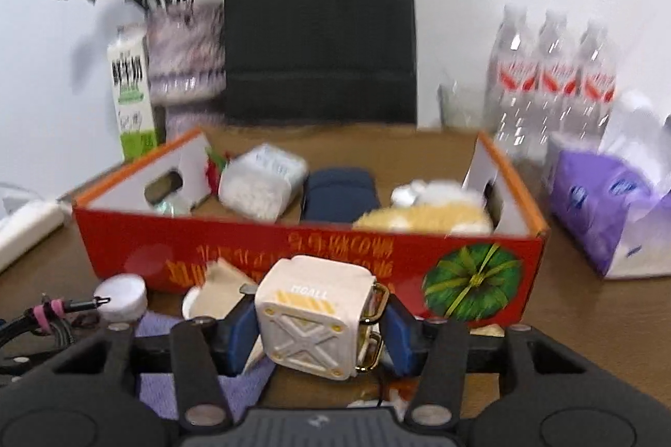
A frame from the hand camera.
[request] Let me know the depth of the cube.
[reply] 4.4 inches.
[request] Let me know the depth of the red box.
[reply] 8.5 inches.
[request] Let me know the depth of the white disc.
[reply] 9.3 inches.
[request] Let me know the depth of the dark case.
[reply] 12.9 inches.
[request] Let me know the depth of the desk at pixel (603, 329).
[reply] 7.8 inches.
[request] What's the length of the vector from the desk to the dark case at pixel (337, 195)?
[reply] 9.3 inches.
